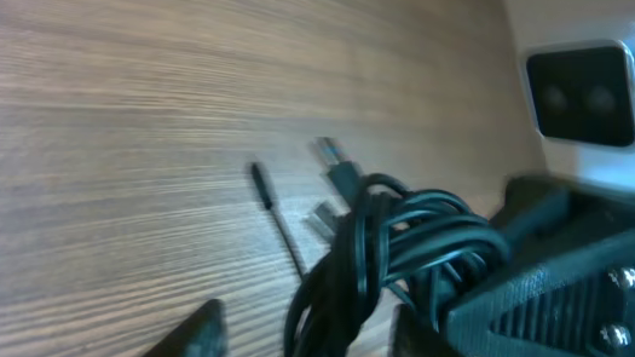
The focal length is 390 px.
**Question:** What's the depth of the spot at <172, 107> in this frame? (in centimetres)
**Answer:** 30.9 cm.

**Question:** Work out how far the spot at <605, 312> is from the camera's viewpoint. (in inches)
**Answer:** 5.1 in.

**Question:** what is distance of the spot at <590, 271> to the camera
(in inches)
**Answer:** 4.9 in.

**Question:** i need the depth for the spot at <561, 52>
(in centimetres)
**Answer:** 14.6 cm.

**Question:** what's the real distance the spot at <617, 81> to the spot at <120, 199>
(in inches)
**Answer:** 11.0 in.

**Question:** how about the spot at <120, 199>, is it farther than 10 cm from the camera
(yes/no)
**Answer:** Yes.

